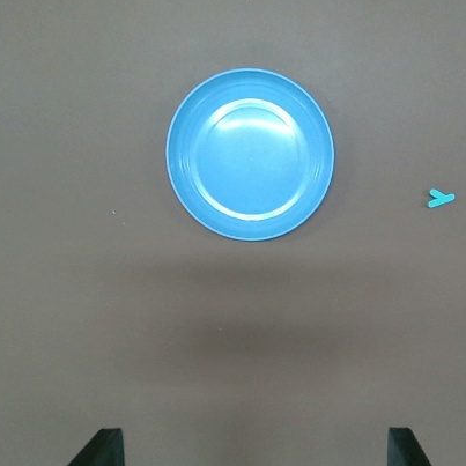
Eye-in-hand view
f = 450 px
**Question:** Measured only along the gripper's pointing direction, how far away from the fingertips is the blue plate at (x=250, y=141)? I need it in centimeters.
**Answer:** Close to 39.4 centimeters.

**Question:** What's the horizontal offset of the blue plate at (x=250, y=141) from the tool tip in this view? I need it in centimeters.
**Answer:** 3.3 centimeters left, approximately.

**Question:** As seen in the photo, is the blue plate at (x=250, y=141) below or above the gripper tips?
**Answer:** The blue plate at (x=250, y=141) appears above the gripper tips in the photo.

